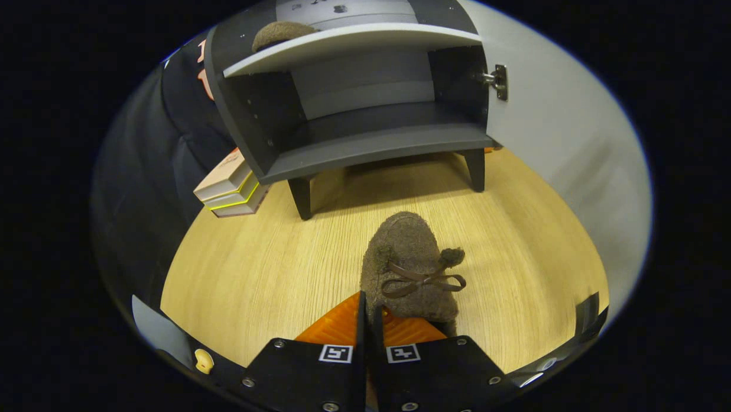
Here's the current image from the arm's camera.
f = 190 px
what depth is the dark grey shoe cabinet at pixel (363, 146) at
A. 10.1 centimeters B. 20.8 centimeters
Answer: A.
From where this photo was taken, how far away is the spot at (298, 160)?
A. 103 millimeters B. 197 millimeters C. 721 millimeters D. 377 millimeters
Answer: A.
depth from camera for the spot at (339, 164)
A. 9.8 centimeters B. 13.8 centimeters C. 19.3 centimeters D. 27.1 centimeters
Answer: A.
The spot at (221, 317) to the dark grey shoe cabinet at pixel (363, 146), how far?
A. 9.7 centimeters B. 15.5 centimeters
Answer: B.
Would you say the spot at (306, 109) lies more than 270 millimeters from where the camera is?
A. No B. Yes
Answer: A.
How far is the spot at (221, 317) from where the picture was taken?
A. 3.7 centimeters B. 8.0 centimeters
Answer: B.
